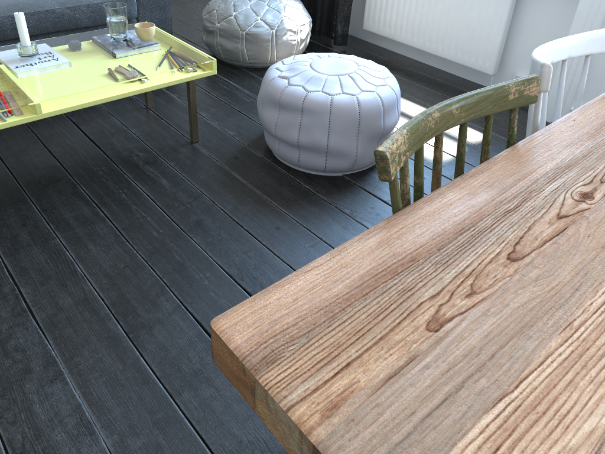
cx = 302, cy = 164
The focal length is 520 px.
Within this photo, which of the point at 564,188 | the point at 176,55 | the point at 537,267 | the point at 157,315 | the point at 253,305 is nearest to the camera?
the point at 253,305

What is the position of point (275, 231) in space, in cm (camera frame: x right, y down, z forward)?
(-10, 23, 184)

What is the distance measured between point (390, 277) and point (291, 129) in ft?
4.71

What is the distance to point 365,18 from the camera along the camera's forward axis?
11.4 ft

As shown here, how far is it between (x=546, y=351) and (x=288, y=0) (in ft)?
9.41

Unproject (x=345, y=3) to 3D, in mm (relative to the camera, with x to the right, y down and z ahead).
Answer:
(278, -1035, 3332)

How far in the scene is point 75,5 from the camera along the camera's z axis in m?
2.81

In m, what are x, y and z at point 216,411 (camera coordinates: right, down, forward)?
(-0.21, 0.60, 1.26)

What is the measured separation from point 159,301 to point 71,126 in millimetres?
1222

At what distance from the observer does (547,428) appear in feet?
1.64

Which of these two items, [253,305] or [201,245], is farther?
[201,245]

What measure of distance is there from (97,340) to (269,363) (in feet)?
3.45

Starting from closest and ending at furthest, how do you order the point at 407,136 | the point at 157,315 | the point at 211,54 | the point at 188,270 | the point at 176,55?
the point at 407,136, the point at 157,315, the point at 188,270, the point at 211,54, the point at 176,55

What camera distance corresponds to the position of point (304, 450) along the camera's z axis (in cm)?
49

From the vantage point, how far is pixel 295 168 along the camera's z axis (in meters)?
2.20

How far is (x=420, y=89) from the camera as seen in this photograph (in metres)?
2.98

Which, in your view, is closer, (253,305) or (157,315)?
(253,305)

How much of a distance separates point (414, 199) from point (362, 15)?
292 cm

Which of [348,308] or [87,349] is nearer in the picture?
[348,308]

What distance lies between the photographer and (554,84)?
2614 mm

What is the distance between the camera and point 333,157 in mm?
2070

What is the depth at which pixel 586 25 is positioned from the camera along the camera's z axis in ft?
7.92

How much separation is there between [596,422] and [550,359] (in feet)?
0.24
